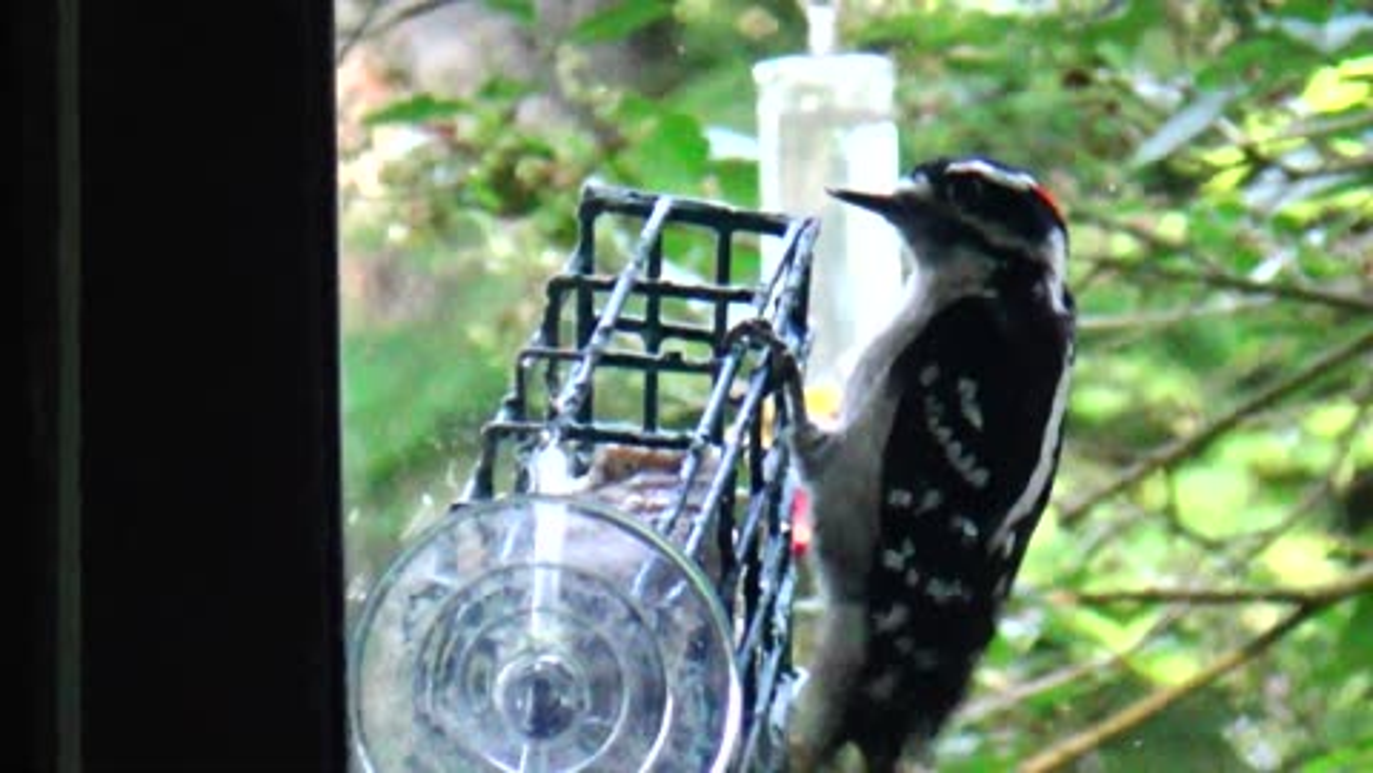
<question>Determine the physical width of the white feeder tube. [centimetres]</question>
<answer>3.6 centimetres</answer>
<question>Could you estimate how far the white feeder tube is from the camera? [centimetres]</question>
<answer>81.0 centimetres</answer>
